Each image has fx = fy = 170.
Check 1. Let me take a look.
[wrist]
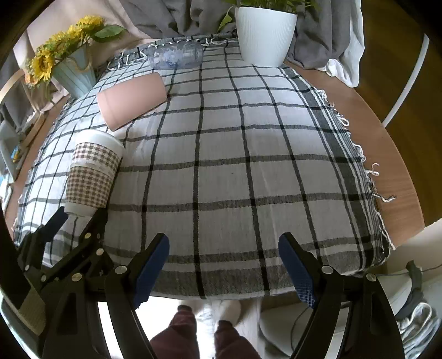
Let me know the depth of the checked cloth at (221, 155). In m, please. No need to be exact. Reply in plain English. The checked cloth at (221, 155) appears at a camera distance of 0.20 m.
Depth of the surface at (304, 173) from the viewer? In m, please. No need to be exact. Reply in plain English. From where the picture was taken, the surface at (304, 173) is about 0.18 m away.
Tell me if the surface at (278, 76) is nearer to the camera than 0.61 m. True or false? True.
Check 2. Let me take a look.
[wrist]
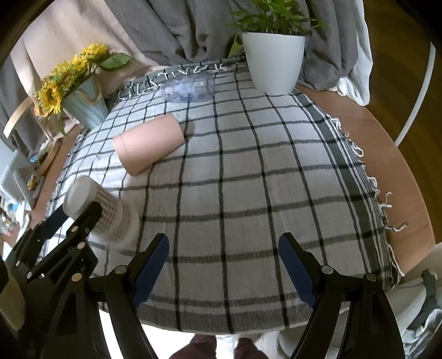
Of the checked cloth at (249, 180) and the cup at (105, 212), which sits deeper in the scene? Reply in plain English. Of the checked cloth at (249, 180) and the cup at (105, 212), the camera is farther from the checked cloth.
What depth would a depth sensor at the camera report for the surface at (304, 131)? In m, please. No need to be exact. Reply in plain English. The distance from the camera to the surface at (304, 131) is 0.26 m.
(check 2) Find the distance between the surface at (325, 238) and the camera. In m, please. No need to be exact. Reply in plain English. Along the camera's viewing axis, the surface at (325, 238) is 0.17 m out.
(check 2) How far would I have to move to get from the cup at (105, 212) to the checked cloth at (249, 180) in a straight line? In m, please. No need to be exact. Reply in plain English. Going straight from the cup at (105, 212) to the checked cloth at (249, 180) covers 0.19 m.
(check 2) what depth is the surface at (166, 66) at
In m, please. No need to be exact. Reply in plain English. In camera coordinates, the surface at (166, 66) has a depth of 0.44 m.
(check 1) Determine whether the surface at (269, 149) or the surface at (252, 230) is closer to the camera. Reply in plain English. Of the surface at (252, 230) and the surface at (269, 149), the one nearer the lens is the surface at (252, 230).
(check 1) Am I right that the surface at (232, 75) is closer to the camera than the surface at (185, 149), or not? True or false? False.
